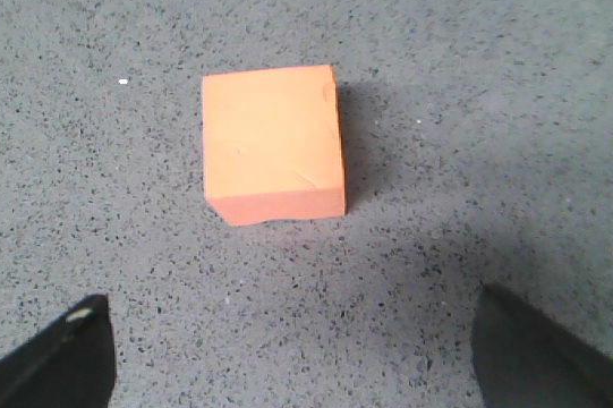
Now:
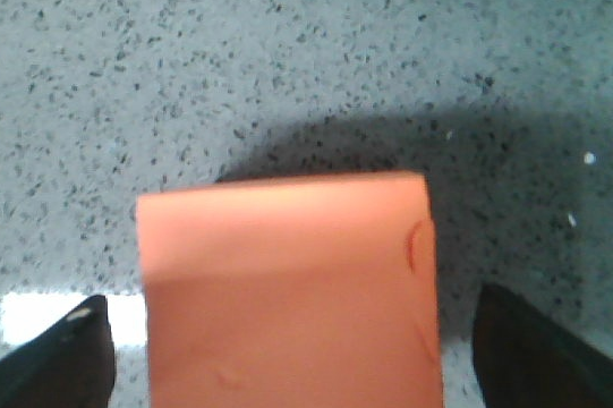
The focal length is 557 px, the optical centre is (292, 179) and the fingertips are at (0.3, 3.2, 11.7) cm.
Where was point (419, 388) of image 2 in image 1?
[329, 149]
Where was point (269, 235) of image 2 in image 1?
[261, 90]
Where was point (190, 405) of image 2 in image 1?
[224, 164]
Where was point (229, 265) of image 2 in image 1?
[243, 103]
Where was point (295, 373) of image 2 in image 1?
[272, 147]
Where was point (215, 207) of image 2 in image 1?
[237, 80]
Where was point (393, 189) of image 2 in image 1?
[316, 70]
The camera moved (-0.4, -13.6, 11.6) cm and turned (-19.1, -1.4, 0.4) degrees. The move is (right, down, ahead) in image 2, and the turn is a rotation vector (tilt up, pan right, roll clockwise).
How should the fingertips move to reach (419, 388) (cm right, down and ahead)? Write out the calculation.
Match in image 1: (329, 149)
Lens distortion: small
Without the rotation = (329, 149) rotated by (19.1, 1.4, -0.4) degrees = (345, -49)
Shift in y = -49 - 388 = -437 px
Pixels from centre = -49 - 179 = -228 px
Depth = (focal length * move down - pixels from centre * move ahead) / shift = (557 * (-13.6) - (-228) * 11.6) / (-437) = (-7575.2 - (-2644.8)) / (-437) = -4930.4 / (-437) = 11.3 cm
Right of the camera = (x - centre x) * depth / focal length = (419 - 292) * 11.3 / 557 = 2.6 cm
Down from the camera = (y - centre y) * depth / focal length = (388 - 179) * 11.3 / 557 = 4.2 cm
Offset = (right, down, depth) - fingertips = (2.6, 4.2, 11.3) - (0.3, 3.2, 11.7) = (2.3, 1.0, -0.4) cm
Would closing now pinch that exact spot? maybe
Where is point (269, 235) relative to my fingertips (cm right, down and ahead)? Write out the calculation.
Match in image 1: (261, 90)
Lens distortion: small
Without the rotation = (261, 90) rotated by (19.1, 1.4, -0.4) degrees = (270, -119)
Shift in y = -119 - 235 = -354 px
Pixels from centre = -119 - 179 = -298 px
Depth = (focal length * move down - pixels from centre * move ahead) / shift = (557 * (-13.6) - (-298) * 11.6) / (-354) = (-7575.2 - (-3456.8)) / (-354) = -4118.4 / (-354) = 11.6 cm
Right of the camera = (x - centre x) * depth / focal length = (269 - 292) * 11.6 / 557 = -0.5 cm
Down from the camera = (y - centre y) * depth / focal length = (235 - 179) * 11.6 / 557 = 1.2 cm
Offset = (right, down, depth) - fingertips = (-0.5, 1.2, 11.6) - (0.3, 3.2, 11.7) = (-0.8, -2.0, -0.1) cm
Would closing now pinch that exact spot? no
